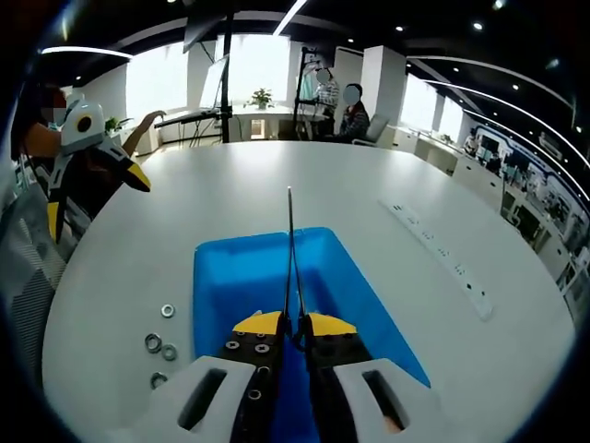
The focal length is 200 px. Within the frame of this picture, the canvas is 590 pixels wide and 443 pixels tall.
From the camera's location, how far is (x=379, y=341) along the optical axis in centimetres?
11.1

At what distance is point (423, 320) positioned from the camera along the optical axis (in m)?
0.154

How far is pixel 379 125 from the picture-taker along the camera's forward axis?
1826mm

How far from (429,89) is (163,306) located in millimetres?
6118

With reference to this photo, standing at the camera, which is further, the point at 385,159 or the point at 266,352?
the point at 385,159

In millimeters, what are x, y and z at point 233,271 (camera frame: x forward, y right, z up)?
(167, -56, -41)

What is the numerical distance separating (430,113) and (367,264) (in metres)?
5.824

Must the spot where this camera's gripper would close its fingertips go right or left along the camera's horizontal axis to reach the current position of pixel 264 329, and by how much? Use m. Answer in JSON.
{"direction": "left", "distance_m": 0.019}

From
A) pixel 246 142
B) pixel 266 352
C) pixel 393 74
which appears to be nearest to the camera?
pixel 266 352

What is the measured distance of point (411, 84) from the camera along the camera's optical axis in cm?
320.5

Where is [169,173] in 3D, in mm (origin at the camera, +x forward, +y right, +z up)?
(392, -310, 130)

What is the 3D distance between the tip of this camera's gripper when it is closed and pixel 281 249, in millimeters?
66

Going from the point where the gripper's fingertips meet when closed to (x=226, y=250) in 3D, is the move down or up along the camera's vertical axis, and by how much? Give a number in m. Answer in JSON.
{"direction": "up", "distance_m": 0.042}

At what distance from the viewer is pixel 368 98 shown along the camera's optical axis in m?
3.265

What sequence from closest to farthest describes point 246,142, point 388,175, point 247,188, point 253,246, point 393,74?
point 253,246, point 247,188, point 388,175, point 246,142, point 393,74

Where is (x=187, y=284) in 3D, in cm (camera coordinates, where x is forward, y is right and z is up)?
(17.1, -11.0, -6.0)

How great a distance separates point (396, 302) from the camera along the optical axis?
17.5 cm

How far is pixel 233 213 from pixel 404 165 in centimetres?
62.1

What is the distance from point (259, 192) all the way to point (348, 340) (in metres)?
0.296

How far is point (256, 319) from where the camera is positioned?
92mm

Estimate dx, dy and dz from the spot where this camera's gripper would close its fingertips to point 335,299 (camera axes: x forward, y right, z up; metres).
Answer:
(0.041, 0.031, -0.005)

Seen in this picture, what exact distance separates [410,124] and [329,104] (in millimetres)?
3445

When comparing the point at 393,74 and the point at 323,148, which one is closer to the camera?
the point at 323,148

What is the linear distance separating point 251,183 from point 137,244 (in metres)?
0.233

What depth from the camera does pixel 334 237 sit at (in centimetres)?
17.0

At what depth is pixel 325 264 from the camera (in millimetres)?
183
